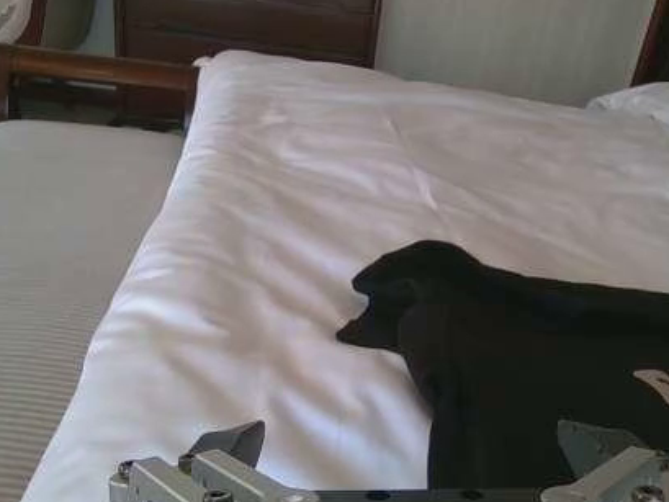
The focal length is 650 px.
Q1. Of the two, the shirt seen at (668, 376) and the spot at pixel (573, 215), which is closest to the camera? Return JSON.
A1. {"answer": "shirt seen at (668, 376)"}

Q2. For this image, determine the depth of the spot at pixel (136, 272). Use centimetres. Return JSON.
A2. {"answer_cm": 57.3}

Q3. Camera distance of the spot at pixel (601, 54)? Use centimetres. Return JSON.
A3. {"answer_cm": 360.8}

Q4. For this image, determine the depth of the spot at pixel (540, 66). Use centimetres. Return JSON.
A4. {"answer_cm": 361.0}

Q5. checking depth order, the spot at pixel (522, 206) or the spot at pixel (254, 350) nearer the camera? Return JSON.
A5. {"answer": "spot at pixel (254, 350)"}

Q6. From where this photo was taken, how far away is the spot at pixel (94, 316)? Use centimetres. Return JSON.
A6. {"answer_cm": 79.2}

